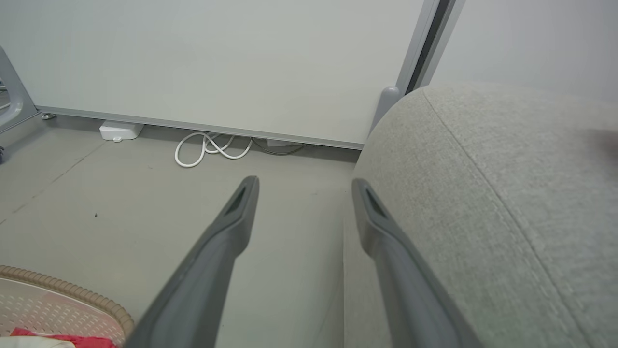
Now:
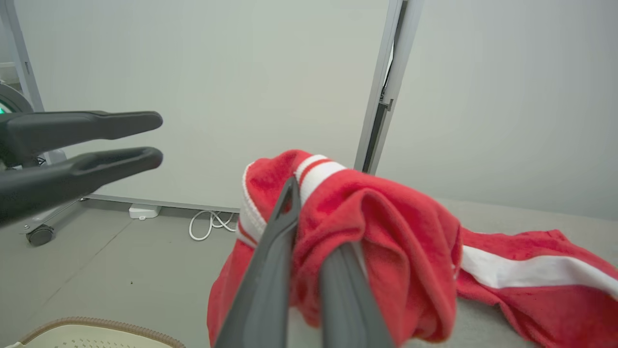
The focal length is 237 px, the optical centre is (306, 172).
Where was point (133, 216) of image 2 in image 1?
[106, 137]
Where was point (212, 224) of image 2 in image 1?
[205, 149]
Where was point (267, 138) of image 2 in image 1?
[276, 16]
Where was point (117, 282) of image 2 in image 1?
[77, 215]
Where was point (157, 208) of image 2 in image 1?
[136, 127]
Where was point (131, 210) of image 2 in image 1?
[102, 128]
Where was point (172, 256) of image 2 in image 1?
[151, 186]
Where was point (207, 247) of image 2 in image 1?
[198, 176]
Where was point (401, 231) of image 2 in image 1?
out of view
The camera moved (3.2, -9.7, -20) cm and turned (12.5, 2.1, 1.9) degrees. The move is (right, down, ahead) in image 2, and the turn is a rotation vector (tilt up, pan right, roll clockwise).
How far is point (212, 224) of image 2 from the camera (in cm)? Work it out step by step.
Match in image 1: (205, 149)
Lens distortion: small
Corrected for the turn = (205, 149) rotated by (-12.5, -2.1, -1.9) degrees = (194, 205)
Shift in y = 205 - 224 = -19 px
Pixels from centre = 205 - 172 = 33 px
Depth = (focal length * move down - pixels from centre * move ahead) / shift = (237 * (-9.7) - 33 * (-20)) / (-19) = (-2298.9 - (-660)) / (-19) = -1638.9 / (-19) = 86.3 cm
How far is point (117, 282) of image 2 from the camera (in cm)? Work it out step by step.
Match in image 1: (77, 215)
Lens distortion: too large to triangulate
Depth: about 61.0 cm
